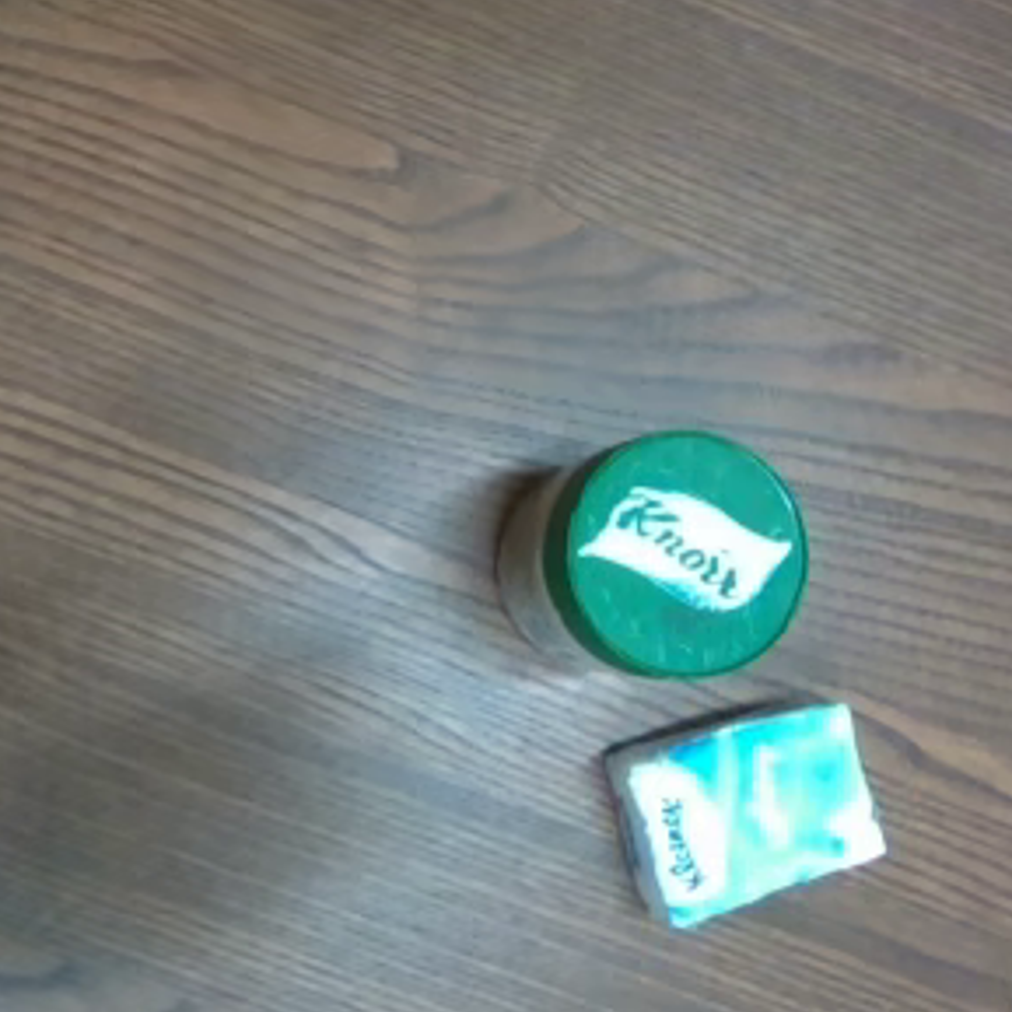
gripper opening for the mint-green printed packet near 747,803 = 2 inches
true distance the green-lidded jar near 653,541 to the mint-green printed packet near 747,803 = 4 inches
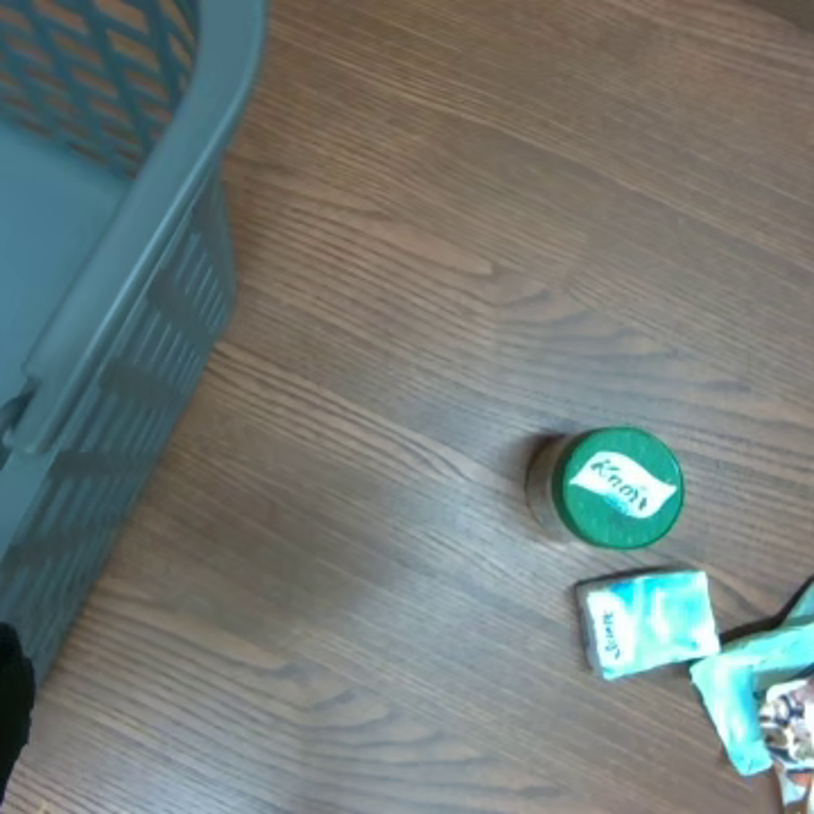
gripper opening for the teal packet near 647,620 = 2 inches
